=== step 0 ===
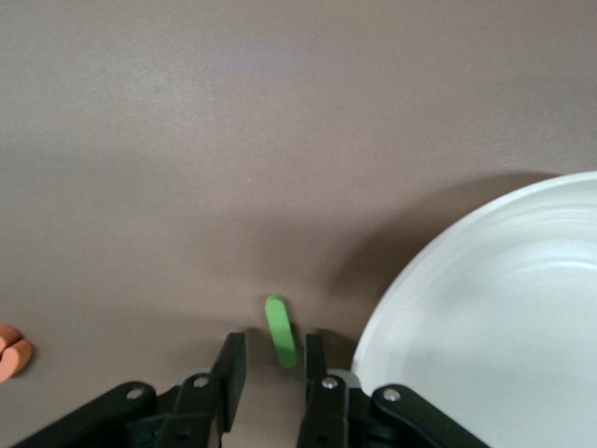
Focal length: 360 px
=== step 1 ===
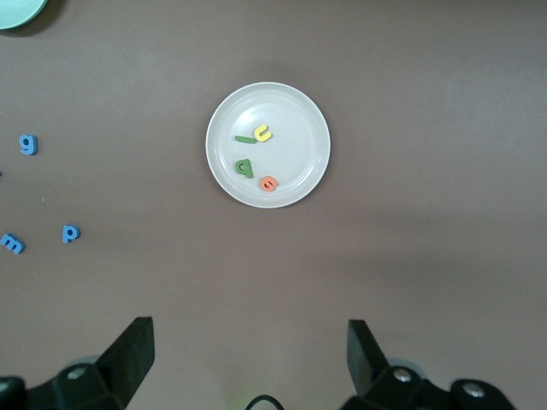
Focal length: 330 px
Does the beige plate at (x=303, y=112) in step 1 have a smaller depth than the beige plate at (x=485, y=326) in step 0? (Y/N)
N
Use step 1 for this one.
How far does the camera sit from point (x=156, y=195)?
57.0cm
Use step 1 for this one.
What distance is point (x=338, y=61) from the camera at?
51.6cm
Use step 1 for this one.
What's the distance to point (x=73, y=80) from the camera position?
53.2cm
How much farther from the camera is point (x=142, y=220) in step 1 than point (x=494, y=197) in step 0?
42.3cm
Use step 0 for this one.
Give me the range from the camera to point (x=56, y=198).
15.8cm
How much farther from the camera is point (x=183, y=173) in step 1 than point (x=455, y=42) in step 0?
41.2cm
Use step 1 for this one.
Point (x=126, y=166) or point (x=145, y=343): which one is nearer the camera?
point (x=145, y=343)
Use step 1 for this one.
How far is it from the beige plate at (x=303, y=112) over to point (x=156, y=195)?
28.5cm
